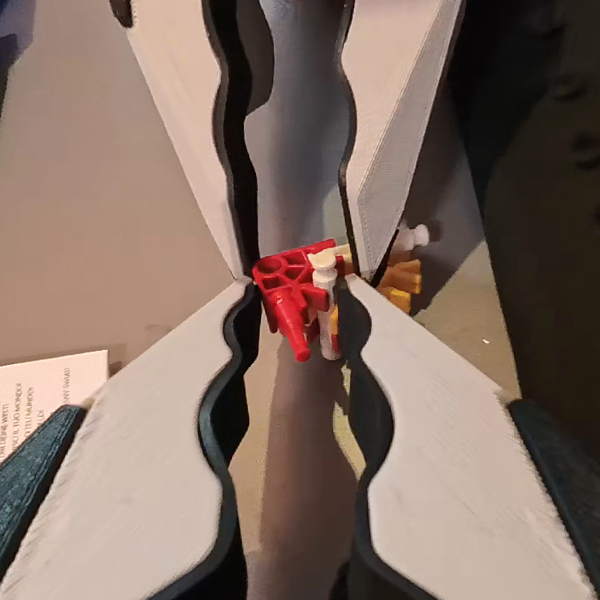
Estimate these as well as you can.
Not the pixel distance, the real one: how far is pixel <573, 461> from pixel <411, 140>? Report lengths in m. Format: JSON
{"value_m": 0.081}
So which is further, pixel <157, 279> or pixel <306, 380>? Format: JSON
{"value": "pixel <157, 279>"}
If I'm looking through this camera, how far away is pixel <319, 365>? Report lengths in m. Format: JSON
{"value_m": 0.168}
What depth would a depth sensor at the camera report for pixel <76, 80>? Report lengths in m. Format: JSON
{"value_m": 0.247}
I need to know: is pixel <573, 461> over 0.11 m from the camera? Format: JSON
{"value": false}
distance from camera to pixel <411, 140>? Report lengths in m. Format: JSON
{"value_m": 0.137}
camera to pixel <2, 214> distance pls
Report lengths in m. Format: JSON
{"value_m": 0.228}
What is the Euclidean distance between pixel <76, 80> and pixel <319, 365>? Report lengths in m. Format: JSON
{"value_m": 0.161}
